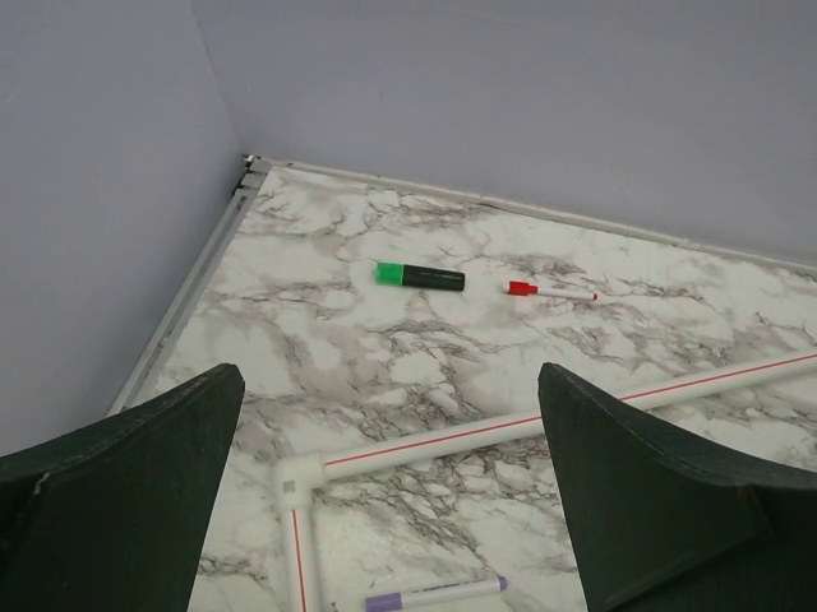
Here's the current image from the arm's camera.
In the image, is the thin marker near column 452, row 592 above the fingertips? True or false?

False

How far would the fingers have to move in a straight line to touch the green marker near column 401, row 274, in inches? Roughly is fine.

About 17 inches

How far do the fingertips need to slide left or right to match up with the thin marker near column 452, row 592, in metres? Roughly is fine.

0.04 metres right

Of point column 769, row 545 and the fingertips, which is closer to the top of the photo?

The fingertips

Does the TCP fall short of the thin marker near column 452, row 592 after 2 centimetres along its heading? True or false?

False

